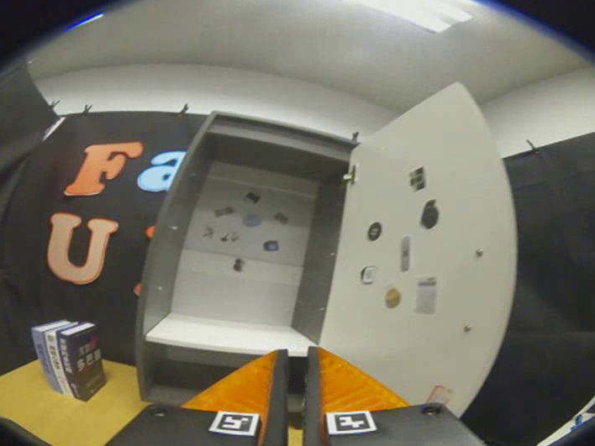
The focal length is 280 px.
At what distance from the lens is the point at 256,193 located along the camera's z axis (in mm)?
940

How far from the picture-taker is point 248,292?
850 millimetres

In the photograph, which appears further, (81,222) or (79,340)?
(81,222)

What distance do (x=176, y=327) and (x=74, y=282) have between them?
562 mm

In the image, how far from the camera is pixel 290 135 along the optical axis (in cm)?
72.6

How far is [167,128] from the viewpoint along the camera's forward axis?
114.0cm

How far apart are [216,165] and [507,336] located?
1.27 meters

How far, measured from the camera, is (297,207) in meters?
0.97

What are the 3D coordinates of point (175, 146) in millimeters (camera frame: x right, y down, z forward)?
(-538, -406, 1105)

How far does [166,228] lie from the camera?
552mm

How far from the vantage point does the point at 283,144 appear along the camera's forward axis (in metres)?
0.72

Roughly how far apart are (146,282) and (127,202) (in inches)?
25.12

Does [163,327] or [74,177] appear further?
[74,177]

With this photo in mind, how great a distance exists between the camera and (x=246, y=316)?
2.714 ft

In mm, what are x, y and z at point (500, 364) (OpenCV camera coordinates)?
(749, 559, 663)

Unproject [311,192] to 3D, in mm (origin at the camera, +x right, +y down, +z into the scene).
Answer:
(50, -127, 994)

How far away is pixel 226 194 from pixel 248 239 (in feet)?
0.63

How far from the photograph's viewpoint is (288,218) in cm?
95.4

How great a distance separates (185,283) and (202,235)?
18.4 cm

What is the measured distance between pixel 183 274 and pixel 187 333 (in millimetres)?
263

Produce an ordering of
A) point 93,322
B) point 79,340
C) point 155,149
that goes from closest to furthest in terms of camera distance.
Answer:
1. point 79,340
2. point 93,322
3. point 155,149

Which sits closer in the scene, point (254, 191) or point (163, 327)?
point (163, 327)

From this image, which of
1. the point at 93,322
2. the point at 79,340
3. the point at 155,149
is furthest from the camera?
the point at 155,149
